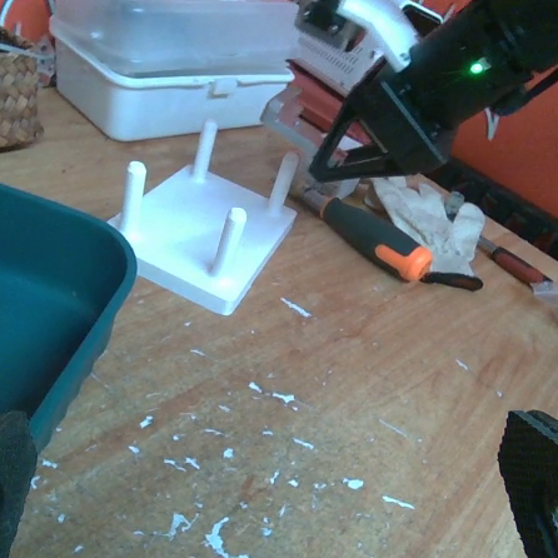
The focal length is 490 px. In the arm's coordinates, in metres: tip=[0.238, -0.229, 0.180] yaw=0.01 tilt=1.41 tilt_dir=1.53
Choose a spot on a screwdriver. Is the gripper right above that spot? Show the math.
Screwdriver: at (379, 239)
Going straight down, the gripper lands: below the picture
Offset right in the picture: about 0.144 m
Offset up in the picture: about 0.328 m
Picture right, in the arm's axes = (cos(yaw), sin(yaw)) = (cos(0.01), sin(0.01)) = (1.000, 0.010)
Picture up, in the arm's axes = (-sin(yaw), cos(yaw)) = (-0.010, 1.000)
Move = offset right * picture right + offset up * picture up = 0.144 * (1.000, 0.010) + 0.328 * (-0.010, 1.000) = (0.141, 0.329) m
New position = tip + move = (0.238, -0.229) + (0.141, 0.329) = (0.379, 0.100) m
Length of the move = sqrt(0.141^2 + 0.329^2) = 0.358 m
Lined up (within 0.02 m)? 0.358 >= 0.02, so no
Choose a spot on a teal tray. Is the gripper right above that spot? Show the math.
Teal tray: at (91, 270)
Going straight down, the gripper lands: below the picture
Offset right in the picture: about -0.080 m
Offset up in the picture: about 0.191 m
Picture right, in the arm's axes = (cos(yaw), sin(yaw)) = (cos(0.01), sin(0.01)) = (1.000, 0.010)
Picture up, in the arm's axes = (-sin(yaw), cos(yaw)) = (-0.010, 1.000)
Move = offset right * picture right + offset up * picture up = -0.080 * (1.000, 0.010) + 0.191 * (-0.010, 1.000) = (-0.082, 0.190) m
New position = tip + move = (0.238, -0.229) + (-0.082, 0.190) = (0.156, -0.039) m
Length of the move = sqrt((-0.082)^2 + 0.190^2) = 0.207 m
Lined up (within 0.02 m)? 0.207 >= 0.02, so no
